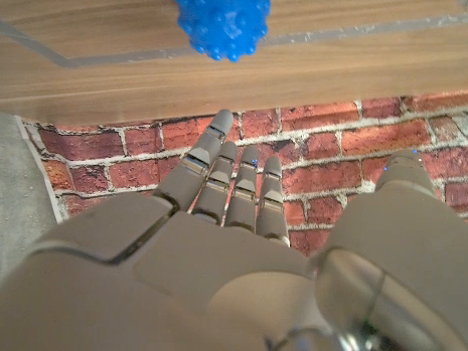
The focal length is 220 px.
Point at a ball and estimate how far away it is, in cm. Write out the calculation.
Position in the image: (225, 21)
Edge pixels: (178, 25), (267, 25)
Apparent span = 267 - 178 = 89 px
True span ~ 5.5 cm
Distance = focal length * true span / apparent span = 220 * 5.5 / 89 = 13.6 cm
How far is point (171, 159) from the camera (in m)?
0.542
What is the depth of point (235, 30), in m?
0.133
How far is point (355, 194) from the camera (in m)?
0.494
